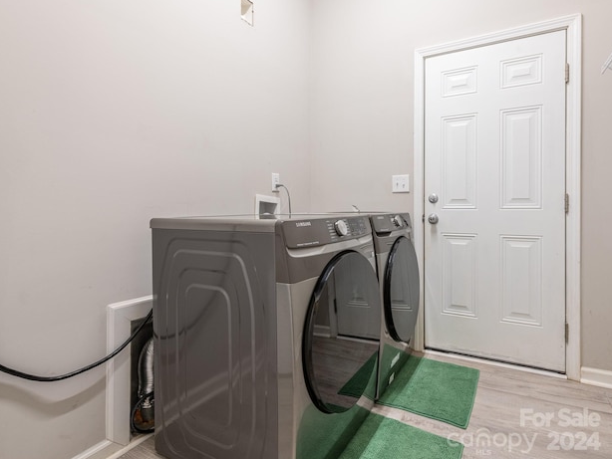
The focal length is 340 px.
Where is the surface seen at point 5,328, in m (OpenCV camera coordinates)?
(-0.91, 0.30, 1.04)

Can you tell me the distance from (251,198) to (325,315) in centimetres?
113

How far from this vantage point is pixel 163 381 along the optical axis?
1.29 metres

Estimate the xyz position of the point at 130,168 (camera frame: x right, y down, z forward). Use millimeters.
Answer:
(-710, -245, 1383)

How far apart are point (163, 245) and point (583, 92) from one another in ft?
7.29

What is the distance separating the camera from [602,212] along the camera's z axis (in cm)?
181

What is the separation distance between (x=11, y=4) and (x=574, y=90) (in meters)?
2.46

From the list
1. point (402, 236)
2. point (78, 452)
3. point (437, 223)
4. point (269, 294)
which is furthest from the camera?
point (437, 223)

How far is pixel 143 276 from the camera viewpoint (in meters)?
1.44

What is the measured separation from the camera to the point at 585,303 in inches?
73.6

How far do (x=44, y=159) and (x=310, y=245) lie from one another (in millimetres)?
915

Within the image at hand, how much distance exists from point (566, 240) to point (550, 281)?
0.80 ft

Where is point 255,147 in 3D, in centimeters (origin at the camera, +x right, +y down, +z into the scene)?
(-31, -50, 208)

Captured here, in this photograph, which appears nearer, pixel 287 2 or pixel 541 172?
pixel 541 172

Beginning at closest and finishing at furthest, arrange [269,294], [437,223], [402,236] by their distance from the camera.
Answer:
[269,294]
[402,236]
[437,223]

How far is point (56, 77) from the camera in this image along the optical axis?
1147mm

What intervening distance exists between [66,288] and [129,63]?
0.90m

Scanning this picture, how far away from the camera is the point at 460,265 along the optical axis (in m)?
2.18

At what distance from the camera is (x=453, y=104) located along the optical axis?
2157 millimetres

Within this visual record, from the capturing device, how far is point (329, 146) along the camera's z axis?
2.59m

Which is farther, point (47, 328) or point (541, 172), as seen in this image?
point (541, 172)

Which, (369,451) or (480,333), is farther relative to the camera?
(480,333)

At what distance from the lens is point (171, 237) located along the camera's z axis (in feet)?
4.11
